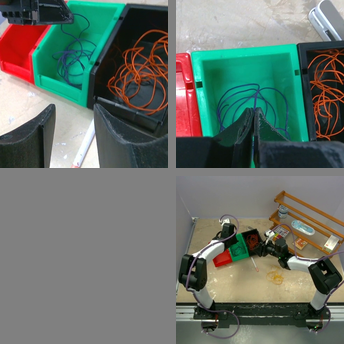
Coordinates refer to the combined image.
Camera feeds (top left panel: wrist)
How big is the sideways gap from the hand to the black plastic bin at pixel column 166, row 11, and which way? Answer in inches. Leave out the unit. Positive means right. +5.3
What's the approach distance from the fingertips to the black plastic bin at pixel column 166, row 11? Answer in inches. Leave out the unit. 6.0
